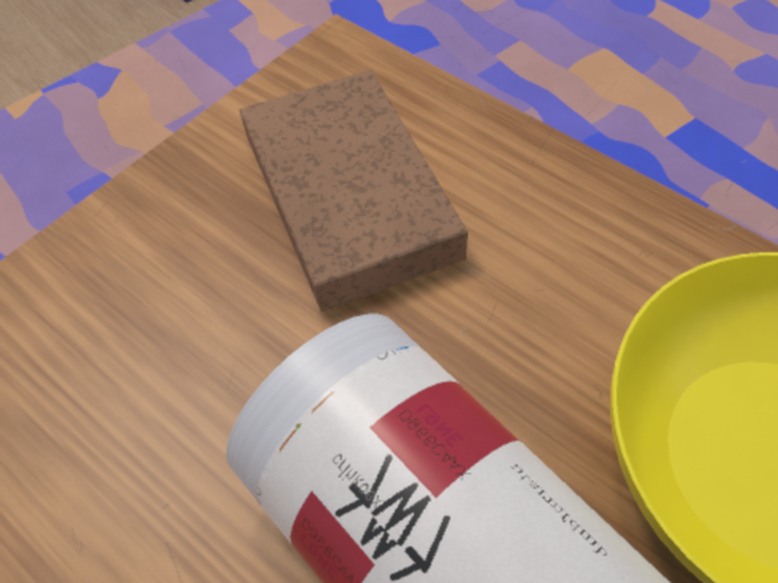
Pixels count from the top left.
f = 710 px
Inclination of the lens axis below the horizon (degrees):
57 degrees
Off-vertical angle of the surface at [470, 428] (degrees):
56 degrees
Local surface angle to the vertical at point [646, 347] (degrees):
37 degrees
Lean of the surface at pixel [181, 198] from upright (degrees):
90 degrees
